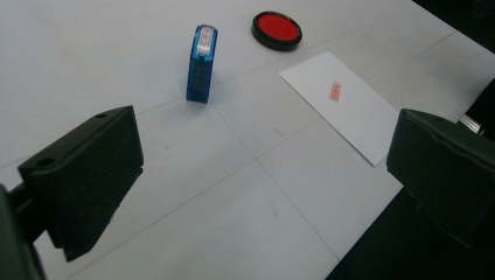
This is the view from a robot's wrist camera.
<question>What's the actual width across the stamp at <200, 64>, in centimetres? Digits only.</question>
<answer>1.8</answer>
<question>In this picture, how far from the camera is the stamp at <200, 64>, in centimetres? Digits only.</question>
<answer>21.3</answer>
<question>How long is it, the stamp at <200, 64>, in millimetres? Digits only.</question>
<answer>70</answer>
